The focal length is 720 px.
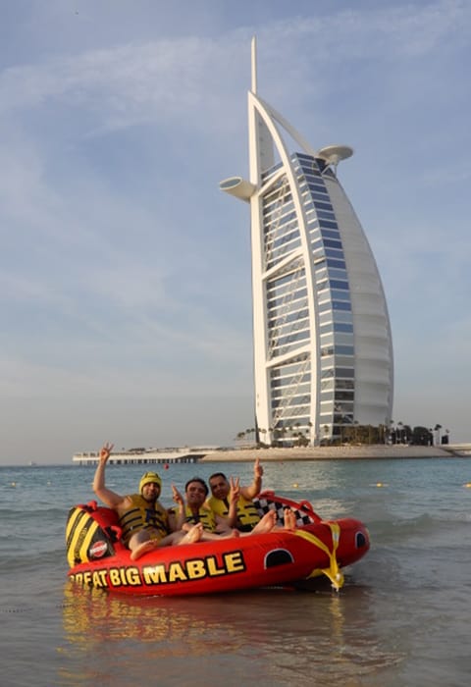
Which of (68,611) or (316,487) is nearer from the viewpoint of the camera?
(68,611)

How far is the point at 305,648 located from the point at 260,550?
1808mm

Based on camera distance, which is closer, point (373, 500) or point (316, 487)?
point (373, 500)

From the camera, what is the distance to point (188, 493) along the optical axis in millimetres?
8047

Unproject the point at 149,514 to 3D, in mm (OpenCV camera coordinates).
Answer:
(-957, 1908, 7973)

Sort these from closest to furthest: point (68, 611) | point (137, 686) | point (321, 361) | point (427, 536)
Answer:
point (137, 686), point (68, 611), point (427, 536), point (321, 361)

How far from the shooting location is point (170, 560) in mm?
7266

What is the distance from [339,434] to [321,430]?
203 centimetres

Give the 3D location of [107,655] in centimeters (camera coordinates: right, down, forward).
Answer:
(-95, 231, 531)

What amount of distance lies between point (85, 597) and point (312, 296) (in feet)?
228

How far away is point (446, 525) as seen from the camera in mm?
13625

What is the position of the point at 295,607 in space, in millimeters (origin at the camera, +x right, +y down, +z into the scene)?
(571, 2493, 6770)

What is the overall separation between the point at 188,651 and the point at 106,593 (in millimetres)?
2673

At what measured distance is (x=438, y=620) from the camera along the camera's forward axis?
611 cm

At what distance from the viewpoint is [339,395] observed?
258ft

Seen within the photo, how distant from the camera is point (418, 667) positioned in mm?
4793

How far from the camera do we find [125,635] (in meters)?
5.90

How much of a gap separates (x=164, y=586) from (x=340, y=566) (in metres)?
1.87

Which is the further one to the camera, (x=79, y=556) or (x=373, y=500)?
(x=373, y=500)

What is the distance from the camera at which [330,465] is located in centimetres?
5947

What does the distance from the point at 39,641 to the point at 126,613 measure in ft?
3.77

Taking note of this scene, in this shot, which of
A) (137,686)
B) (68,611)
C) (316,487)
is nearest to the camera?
(137,686)

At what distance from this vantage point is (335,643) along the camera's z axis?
5.46 metres
